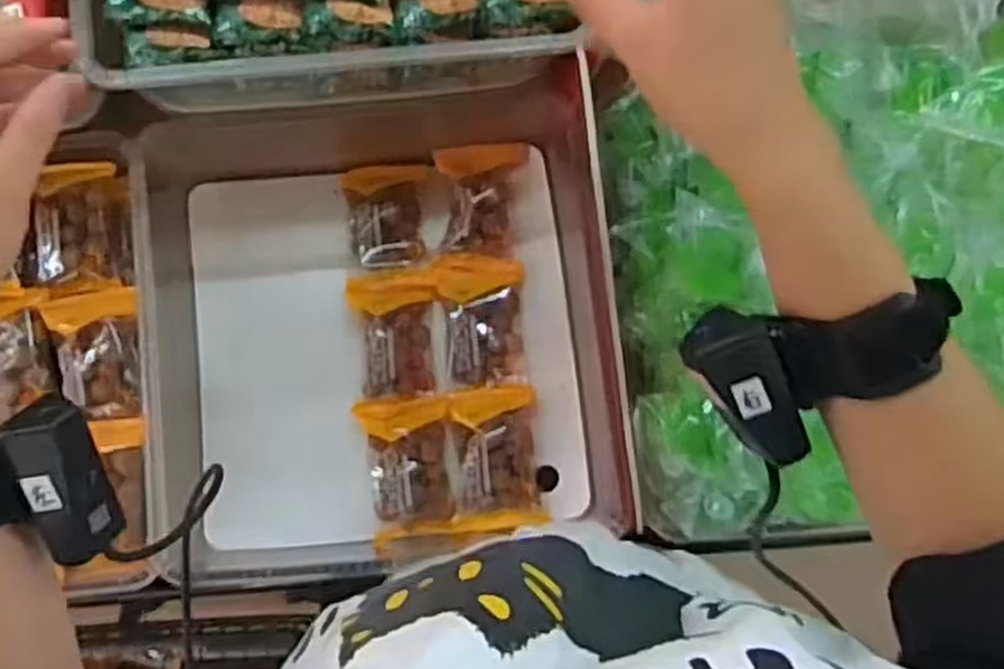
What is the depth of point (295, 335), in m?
0.547
